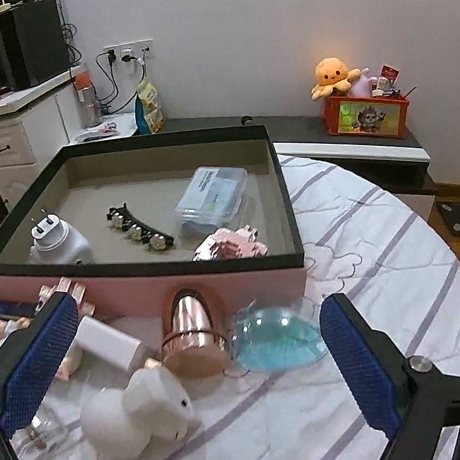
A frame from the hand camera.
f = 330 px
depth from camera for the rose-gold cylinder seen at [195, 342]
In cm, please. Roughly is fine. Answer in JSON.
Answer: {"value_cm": 19}
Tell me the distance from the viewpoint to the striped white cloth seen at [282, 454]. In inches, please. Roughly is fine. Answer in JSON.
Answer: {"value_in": 6}
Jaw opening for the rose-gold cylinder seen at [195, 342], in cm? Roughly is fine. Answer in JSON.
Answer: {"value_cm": 4}
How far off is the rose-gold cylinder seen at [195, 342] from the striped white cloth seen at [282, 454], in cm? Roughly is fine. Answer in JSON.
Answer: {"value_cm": 9}
